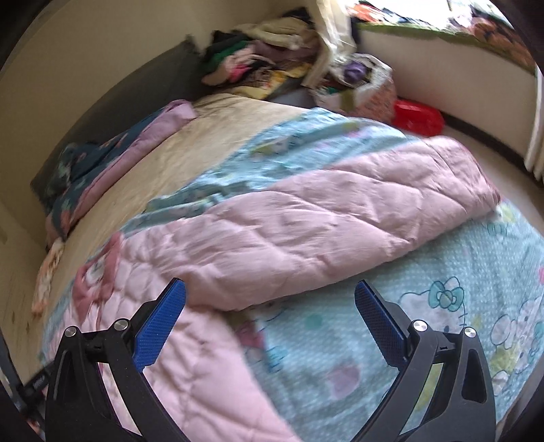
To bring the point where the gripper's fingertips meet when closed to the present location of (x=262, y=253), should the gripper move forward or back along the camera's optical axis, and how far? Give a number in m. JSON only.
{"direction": "forward", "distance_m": 0.076}

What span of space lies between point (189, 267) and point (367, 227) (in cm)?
19.7

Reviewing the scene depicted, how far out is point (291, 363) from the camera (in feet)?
0.503

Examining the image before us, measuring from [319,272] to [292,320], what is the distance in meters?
0.055

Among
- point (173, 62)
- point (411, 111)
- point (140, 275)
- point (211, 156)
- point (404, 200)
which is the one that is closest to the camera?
point (404, 200)

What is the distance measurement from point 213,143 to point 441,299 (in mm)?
650

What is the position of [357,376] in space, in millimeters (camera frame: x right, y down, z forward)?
(71, 127, 126)

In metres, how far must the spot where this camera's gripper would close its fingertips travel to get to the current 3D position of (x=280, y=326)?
0.083

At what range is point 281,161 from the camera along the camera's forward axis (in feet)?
1.215

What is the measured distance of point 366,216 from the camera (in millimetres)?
200

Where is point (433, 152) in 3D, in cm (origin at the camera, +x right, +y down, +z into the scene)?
(23.1, -10.0, 21.6)

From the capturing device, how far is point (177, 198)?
1.350 ft

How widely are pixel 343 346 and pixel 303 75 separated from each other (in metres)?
1.579

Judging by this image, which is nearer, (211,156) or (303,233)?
(303,233)

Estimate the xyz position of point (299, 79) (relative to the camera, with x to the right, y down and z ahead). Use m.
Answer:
(0.206, -1.020, 1.218)

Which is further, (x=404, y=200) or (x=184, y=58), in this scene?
(x=184, y=58)

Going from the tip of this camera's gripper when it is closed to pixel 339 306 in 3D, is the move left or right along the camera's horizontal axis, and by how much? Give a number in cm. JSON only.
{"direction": "right", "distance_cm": 6.3}

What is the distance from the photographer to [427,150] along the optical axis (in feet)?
0.733

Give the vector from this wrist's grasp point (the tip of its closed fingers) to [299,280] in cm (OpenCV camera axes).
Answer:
(2.4, 1.4, 4.7)

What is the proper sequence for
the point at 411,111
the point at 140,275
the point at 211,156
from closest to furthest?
the point at 140,275, the point at 211,156, the point at 411,111

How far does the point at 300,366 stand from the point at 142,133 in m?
1.237

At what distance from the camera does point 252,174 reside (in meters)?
0.378

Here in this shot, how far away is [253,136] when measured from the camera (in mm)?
510

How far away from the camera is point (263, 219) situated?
0.789ft

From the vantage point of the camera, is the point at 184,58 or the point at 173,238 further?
the point at 184,58

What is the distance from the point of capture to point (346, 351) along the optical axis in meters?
0.145

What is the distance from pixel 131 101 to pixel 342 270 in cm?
194.1
